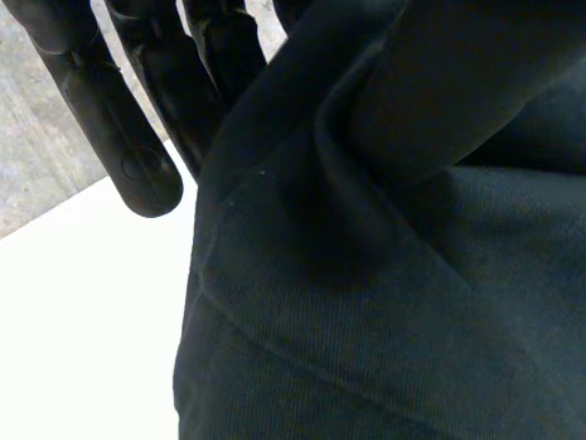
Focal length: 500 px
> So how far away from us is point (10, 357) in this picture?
~31.9 cm
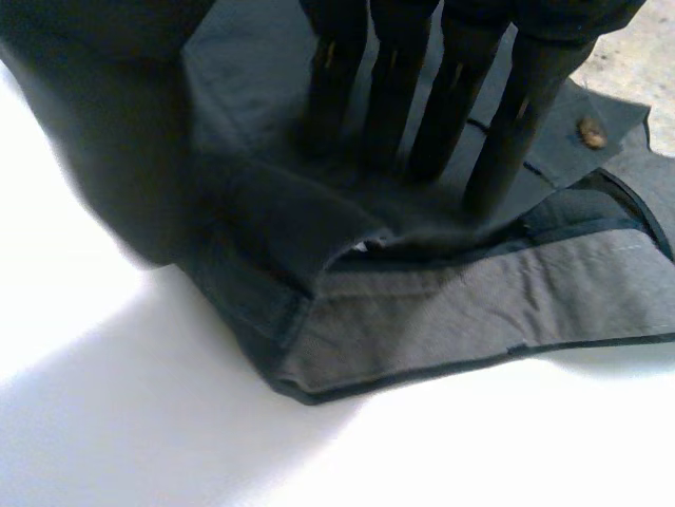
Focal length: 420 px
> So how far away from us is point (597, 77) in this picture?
~56.7 cm
